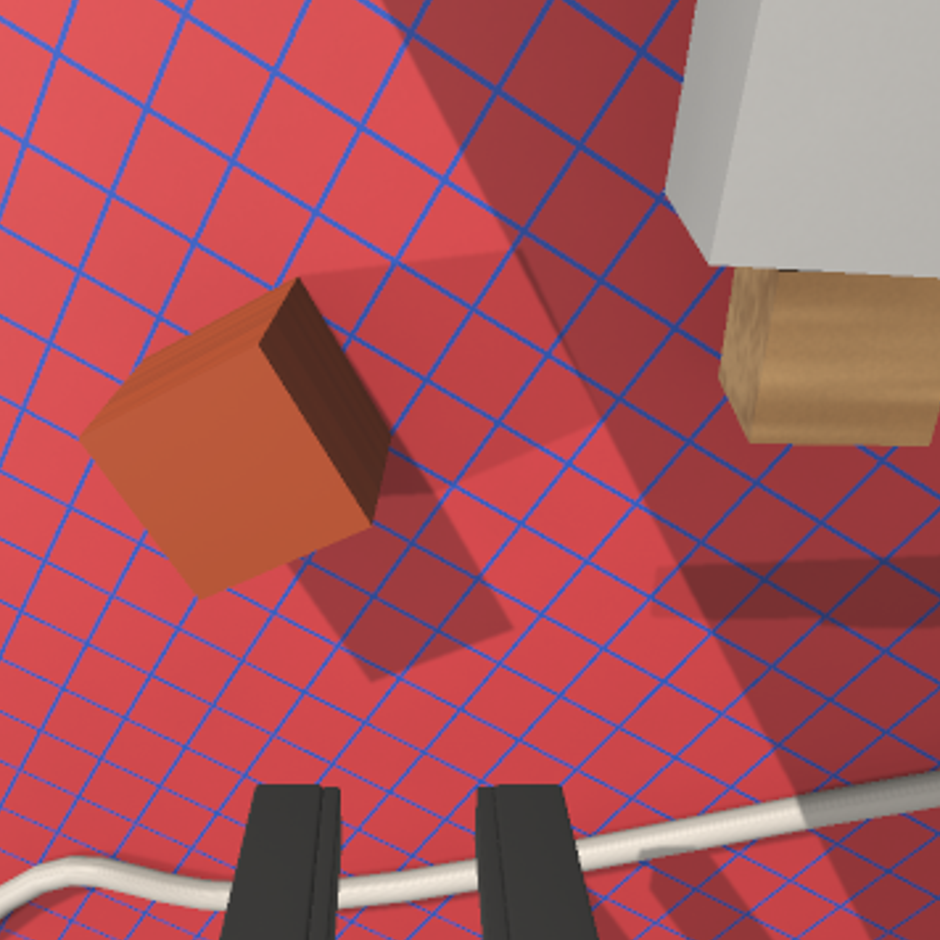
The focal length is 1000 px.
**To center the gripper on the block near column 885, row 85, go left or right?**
My answer: right.

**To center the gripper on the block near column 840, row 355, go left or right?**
My answer: right.

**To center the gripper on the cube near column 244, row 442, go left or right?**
My answer: left.

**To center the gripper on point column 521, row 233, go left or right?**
My answer: right.

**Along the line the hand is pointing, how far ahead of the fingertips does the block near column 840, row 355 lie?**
Roughly 2.2cm.

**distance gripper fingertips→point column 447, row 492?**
5.6cm.

